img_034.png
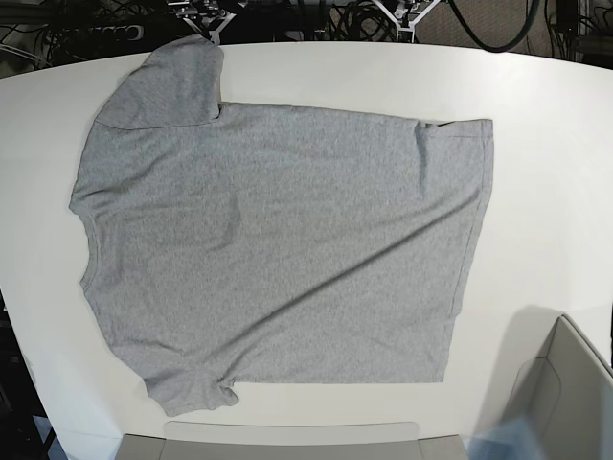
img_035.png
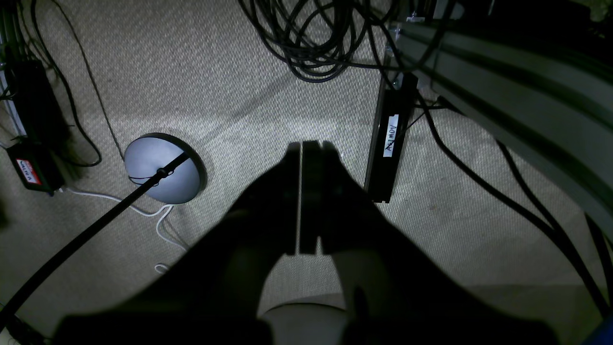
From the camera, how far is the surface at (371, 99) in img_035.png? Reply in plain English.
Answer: The distance from the camera to the surface at (371, 99) in img_035.png is 62.3cm.
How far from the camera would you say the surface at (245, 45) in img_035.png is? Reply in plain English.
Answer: The depth of the surface at (245, 45) in img_035.png is 60.1cm.
